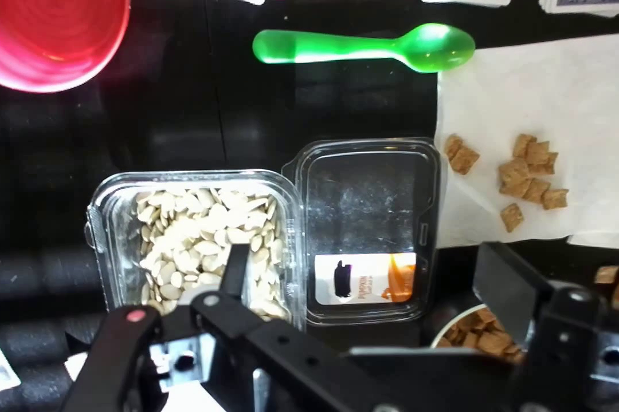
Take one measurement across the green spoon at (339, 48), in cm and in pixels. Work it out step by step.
True span ≈ 16.1 cm
Edge pixels: (252, 48), (475, 48)
Span in the image = 475 - 252 = 223 px
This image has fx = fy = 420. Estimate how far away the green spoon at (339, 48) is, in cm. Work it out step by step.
Distance = focal length · true span / span in the image = 420 · 16.1 / 223 = 30.3 cm
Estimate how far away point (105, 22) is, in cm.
29.1
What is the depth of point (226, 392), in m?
0.106
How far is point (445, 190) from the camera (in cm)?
35.3
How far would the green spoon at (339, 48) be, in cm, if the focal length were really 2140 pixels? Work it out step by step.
Distance = focal length · true span / span in the image = 2140 · 16.1 / 223 = 154.5 cm
